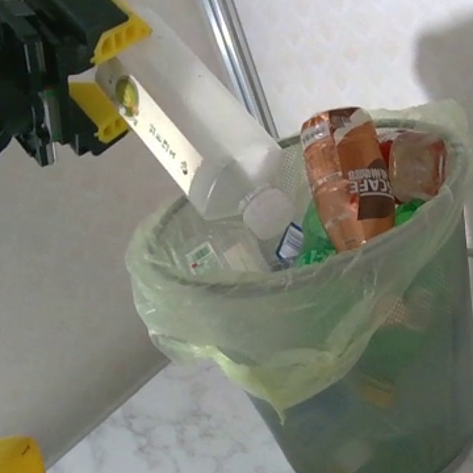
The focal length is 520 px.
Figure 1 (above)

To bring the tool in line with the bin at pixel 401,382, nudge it right.
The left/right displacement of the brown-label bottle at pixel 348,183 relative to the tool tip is 3.4 cm to the right.
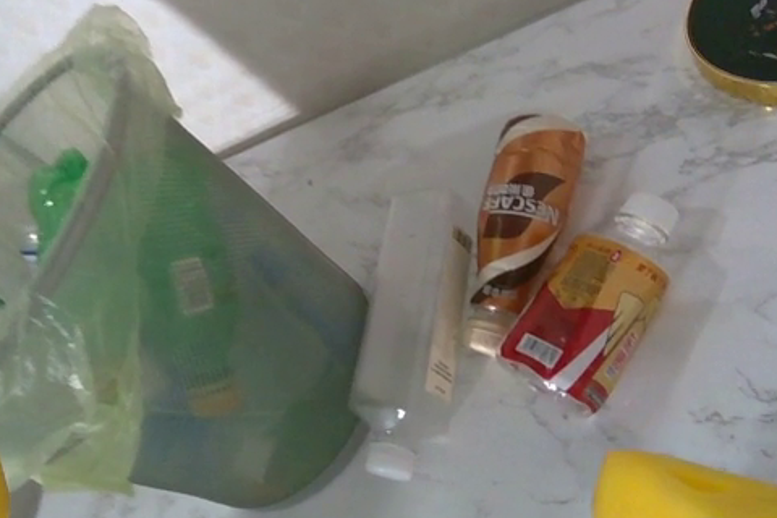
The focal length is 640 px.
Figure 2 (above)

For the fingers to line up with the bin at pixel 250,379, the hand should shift 3.2 cm to the left.
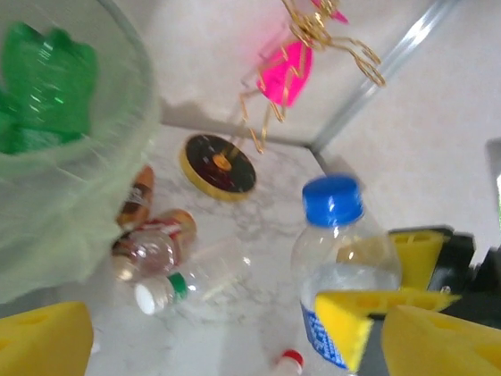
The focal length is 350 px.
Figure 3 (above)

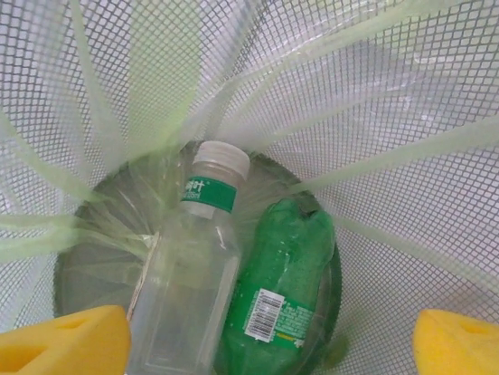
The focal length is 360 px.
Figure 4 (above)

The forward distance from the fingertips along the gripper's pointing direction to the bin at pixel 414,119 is 7.9 cm.
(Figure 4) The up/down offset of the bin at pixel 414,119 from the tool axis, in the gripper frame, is 3.6 cm up.
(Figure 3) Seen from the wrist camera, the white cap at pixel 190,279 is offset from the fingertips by 5.8 cm to the left.
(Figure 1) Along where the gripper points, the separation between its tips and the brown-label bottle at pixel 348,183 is 28.6 cm.
